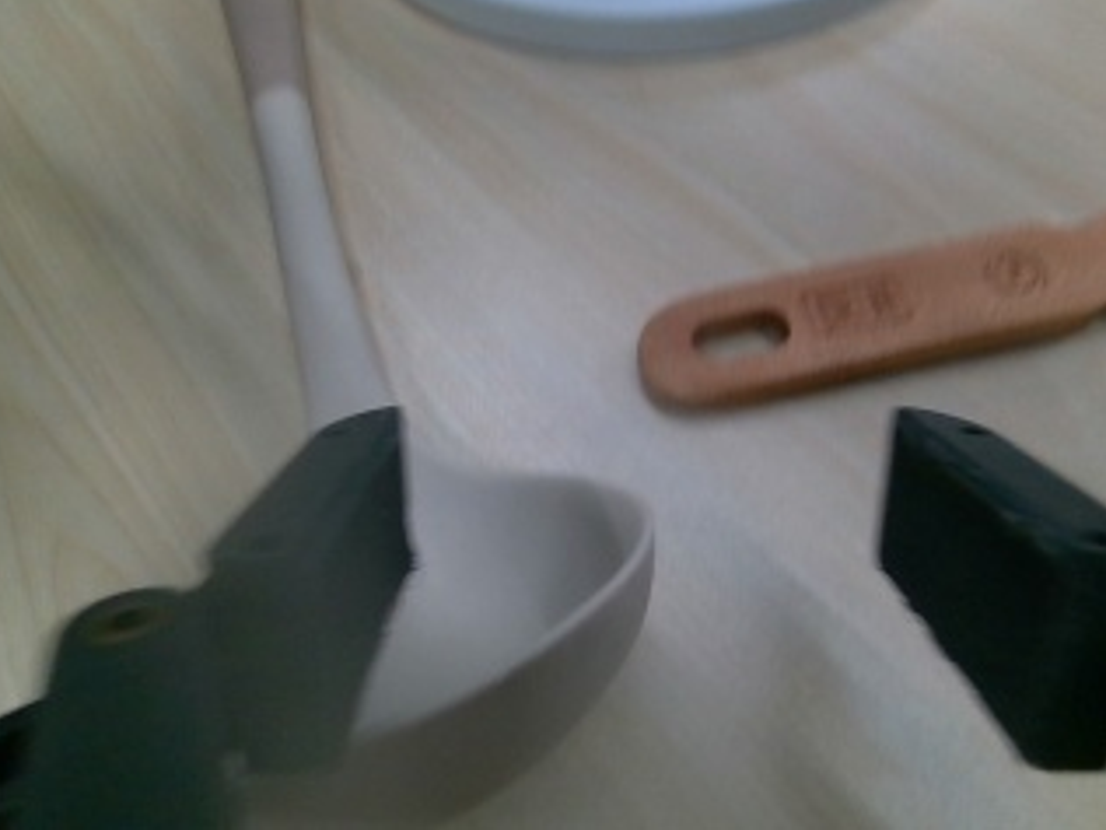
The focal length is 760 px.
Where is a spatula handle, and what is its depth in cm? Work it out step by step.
Location: (866, 316)
Edge pixels: (640, 364), (1096, 271)
Size in the image = √((1096 − 640)² + (364 − 271)²) = 465 px
True size ≈ 9.3 cm
Depth = focal length × true size / size in the image = 760 × 9.3 / 465 = 15.2 cm
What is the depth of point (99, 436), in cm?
16.2
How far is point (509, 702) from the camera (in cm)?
9.9
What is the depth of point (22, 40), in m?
0.230
